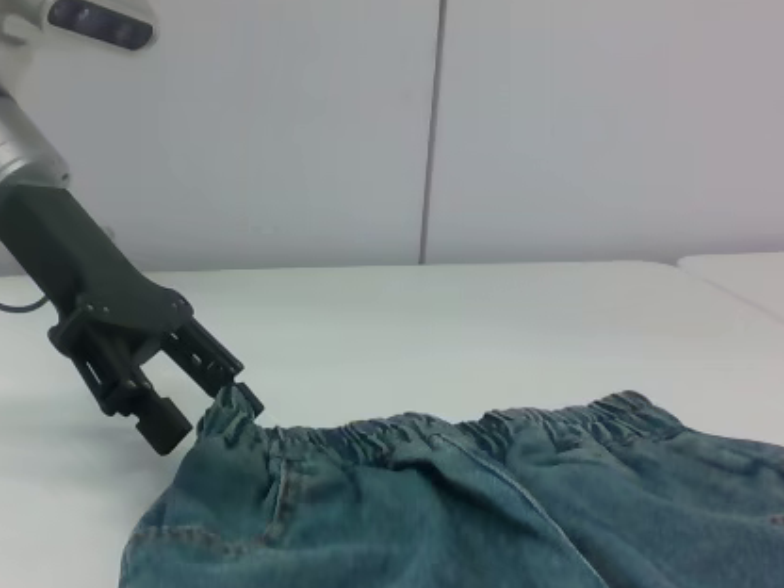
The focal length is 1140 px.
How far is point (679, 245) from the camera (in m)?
0.903
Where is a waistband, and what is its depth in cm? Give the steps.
Pixel: (624, 417)
Opposite edges: (200, 424), (683, 431)
Size in pixels = sqrt((683 - 200)^2 + (431 - 424)^2) = 483 px
True size: about 23.4 cm
Depth = focal length * true size / size in pixels = 1140 * 23.4 / 483 = 55.2 cm
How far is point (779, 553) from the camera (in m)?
0.461
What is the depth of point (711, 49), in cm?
82.8
